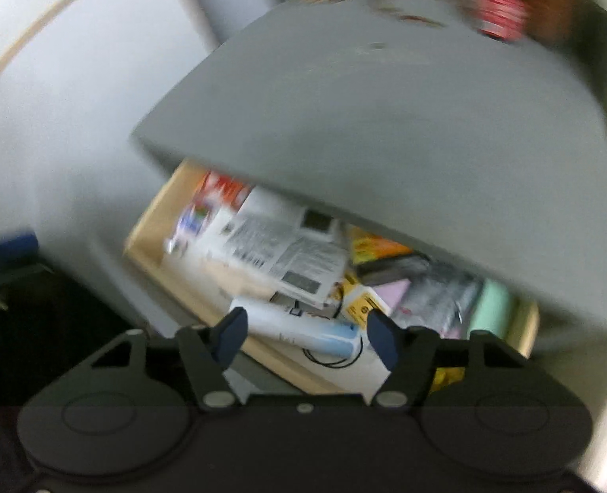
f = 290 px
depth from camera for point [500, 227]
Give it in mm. 155 millimeters
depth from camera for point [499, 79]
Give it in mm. 212 millimeters
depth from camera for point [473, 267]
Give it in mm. 152 millimeters
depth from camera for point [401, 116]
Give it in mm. 203 millimeters
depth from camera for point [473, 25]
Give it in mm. 267 millimeters
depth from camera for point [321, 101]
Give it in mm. 222 millimeters
